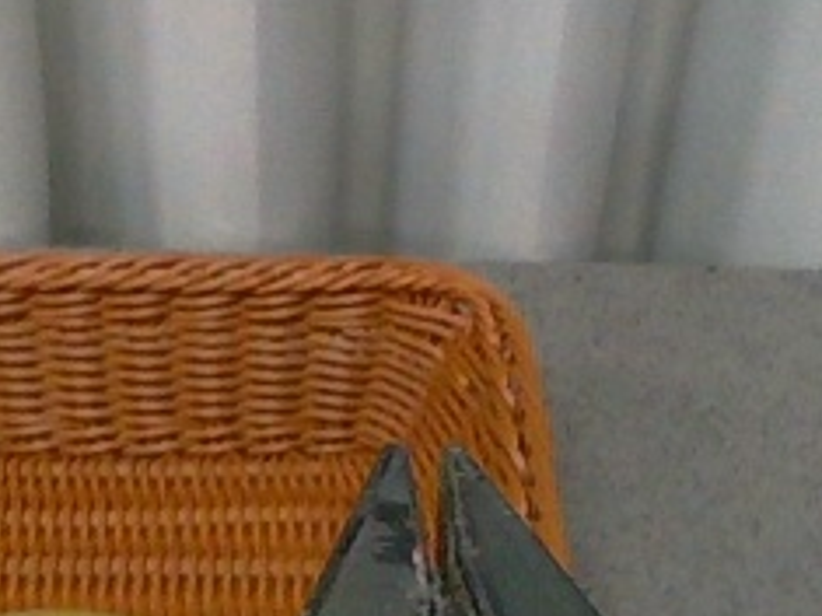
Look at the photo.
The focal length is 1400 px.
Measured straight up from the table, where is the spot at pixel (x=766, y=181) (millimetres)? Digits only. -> 36
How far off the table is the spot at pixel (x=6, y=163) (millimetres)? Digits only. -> 40
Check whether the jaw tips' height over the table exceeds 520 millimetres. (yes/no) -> no
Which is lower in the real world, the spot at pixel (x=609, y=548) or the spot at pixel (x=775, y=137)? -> spot at pixel (x=609, y=548)
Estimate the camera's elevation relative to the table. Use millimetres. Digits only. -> 334
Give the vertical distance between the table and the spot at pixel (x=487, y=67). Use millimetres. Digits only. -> 86
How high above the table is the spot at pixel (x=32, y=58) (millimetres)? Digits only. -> 83
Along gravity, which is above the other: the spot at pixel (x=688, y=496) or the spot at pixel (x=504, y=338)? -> spot at pixel (x=504, y=338)
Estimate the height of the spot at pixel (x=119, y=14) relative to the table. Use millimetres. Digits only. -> 103
